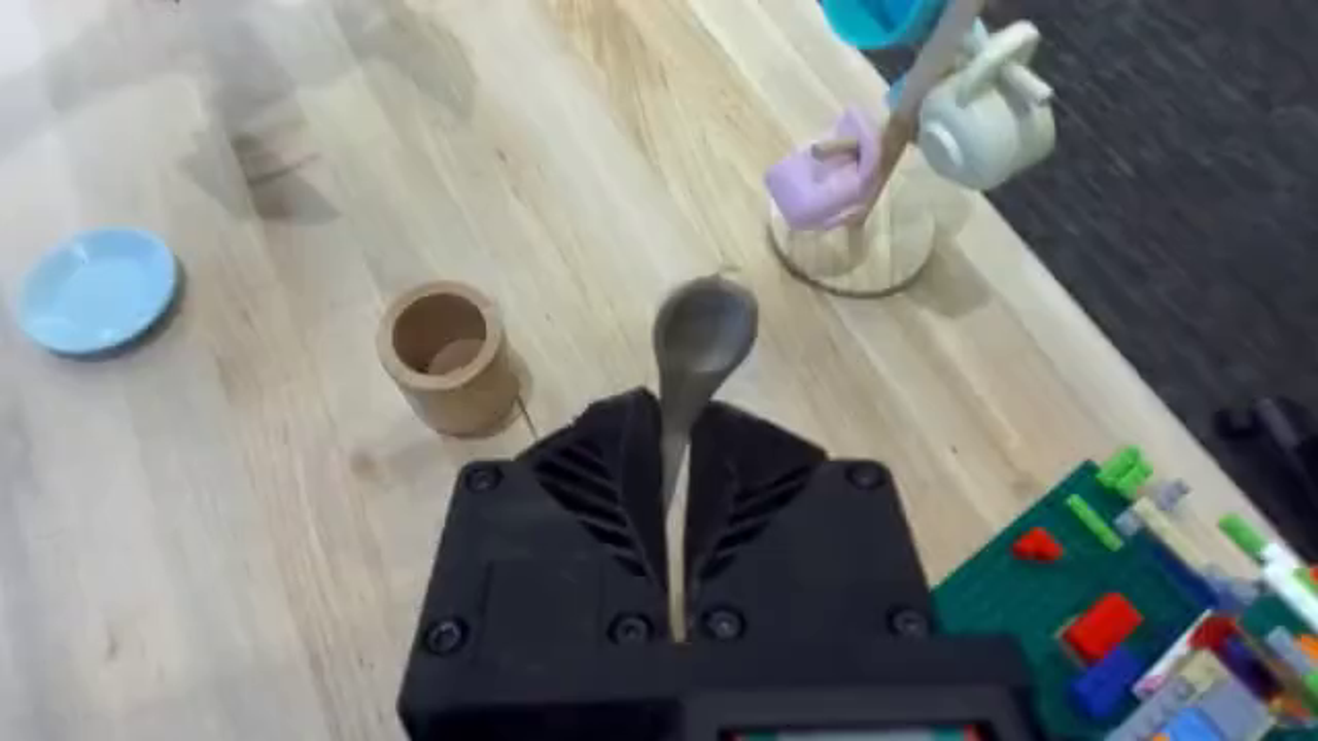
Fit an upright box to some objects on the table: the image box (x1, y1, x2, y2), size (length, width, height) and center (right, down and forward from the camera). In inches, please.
1. brown cylindrical cup: [377, 282, 519, 436]; [2.5, 2.2, 2.3]; [-4.0, -0.1, 15.0] in

